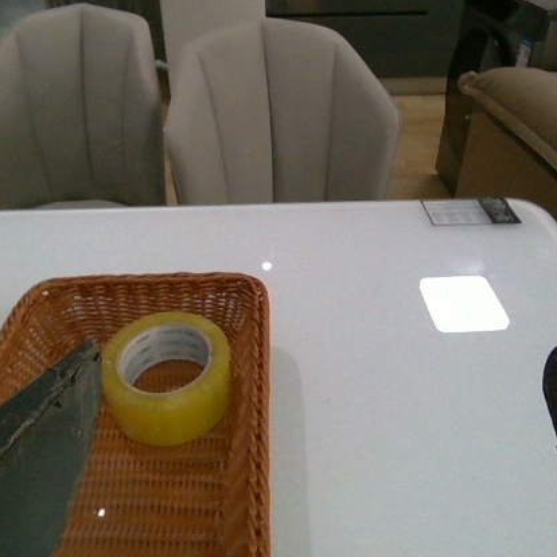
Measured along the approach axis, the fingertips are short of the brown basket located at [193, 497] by 184 mm.
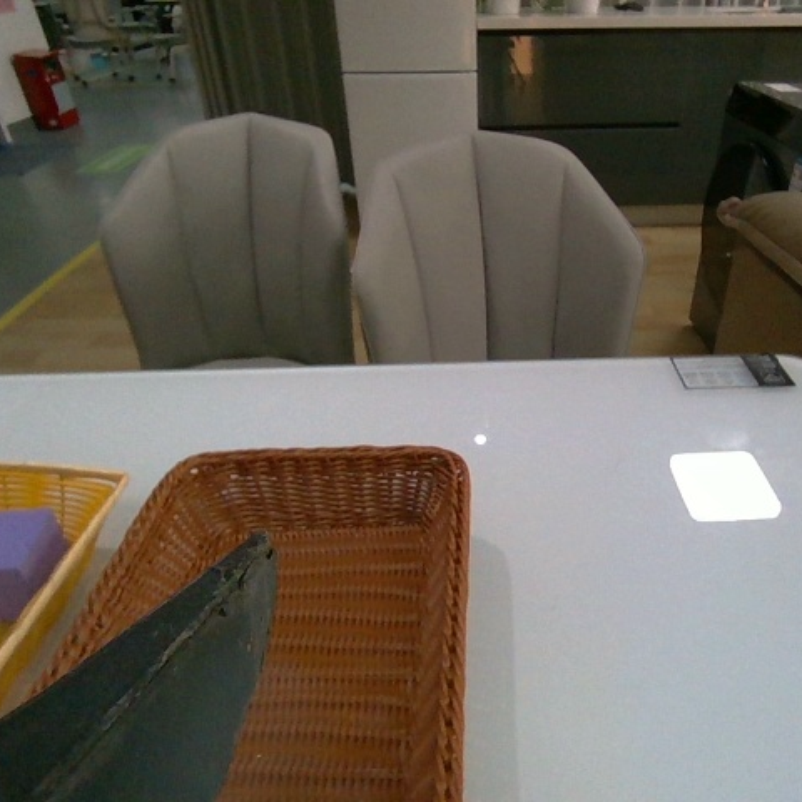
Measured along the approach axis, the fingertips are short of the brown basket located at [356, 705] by 196 mm.
